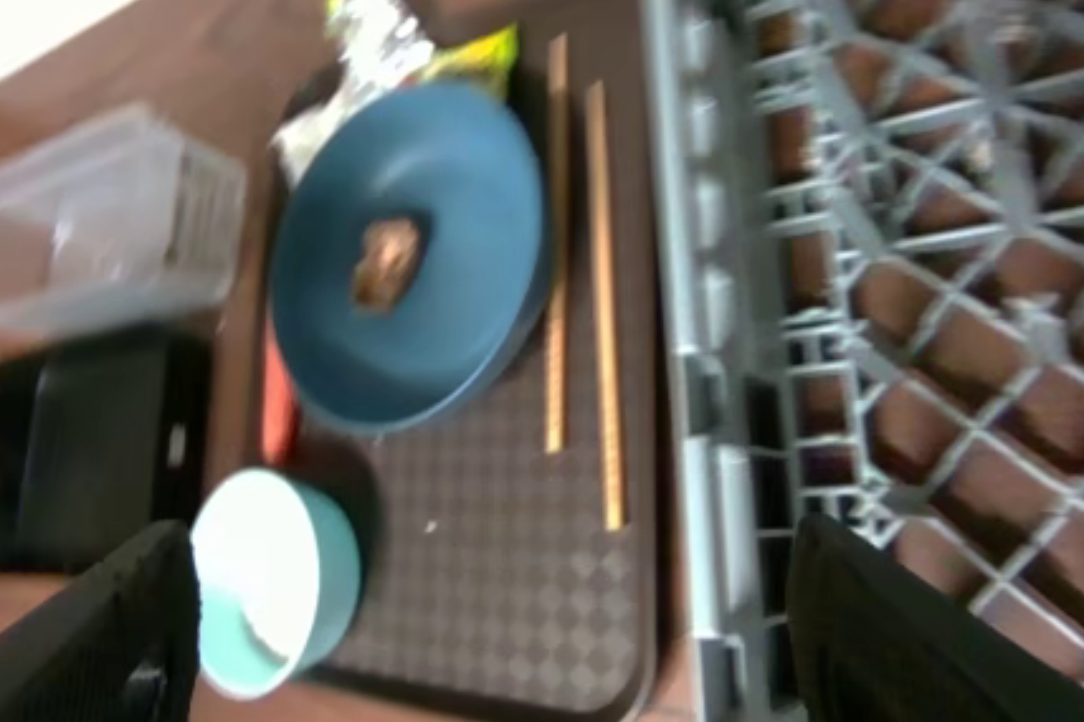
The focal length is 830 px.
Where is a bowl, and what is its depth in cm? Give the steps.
Position in the image: (426, 163)
Edges: (380, 101), (437, 415)
Size in the image = sqrt((437 - 380)^2 + (415 - 101)^2) = 319 px
Real size: about 19.1 cm
Depth = focal length * real size / size in the image = 830 * 19.1 / 319 = 49.7 cm
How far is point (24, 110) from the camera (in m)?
0.92
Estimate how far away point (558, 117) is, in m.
0.47
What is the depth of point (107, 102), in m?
0.81
